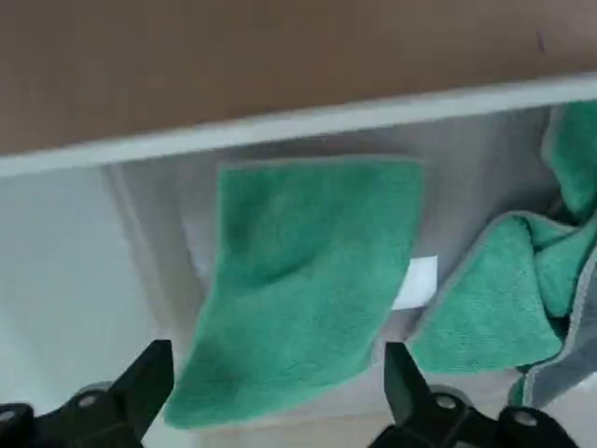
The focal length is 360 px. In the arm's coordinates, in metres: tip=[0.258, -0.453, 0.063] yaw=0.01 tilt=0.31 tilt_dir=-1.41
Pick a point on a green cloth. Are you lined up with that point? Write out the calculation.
Green cloth: at (315, 237)
Spot straight below the gripper: (281, 299)
Error right in the picture ≈ 0.018 m
Error up in the picture ≈ 0.028 m
Picture right, in the arm's axes = (cos(yaw), sin(yaw)) = (cos(0.01), sin(0.01)) = (1.000, 0.010)
Picture up, in the arm's axes = (-sin(yaw), cos(yaw)) = (-0.010, 1.000)
Move = error right × picture right + error up × picture up = 0.018 × (1.000, 0.010) + 0.028 × (-0.010, 1.000) = (0.018, 0.028) m
New position = tip + move = (0.258, -0.453) + (0.018, 0.028) = (0.276, -0.425) m
Distance to move = √(0.018² + 0.028²) = 0.033 m
Lined up (within 0.02 m)? 0.033 ≥ 0.02, so no
